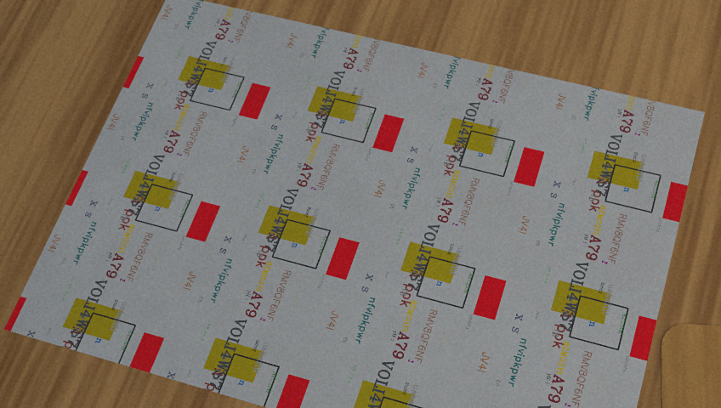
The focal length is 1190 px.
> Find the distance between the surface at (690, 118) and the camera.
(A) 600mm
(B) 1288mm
A
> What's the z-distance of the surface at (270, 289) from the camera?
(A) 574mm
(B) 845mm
A
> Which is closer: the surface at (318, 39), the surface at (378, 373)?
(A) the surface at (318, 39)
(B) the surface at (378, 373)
B
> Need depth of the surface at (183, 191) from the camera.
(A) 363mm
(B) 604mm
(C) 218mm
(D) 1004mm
B
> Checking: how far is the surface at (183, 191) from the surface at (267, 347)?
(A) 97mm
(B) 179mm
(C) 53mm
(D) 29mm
A
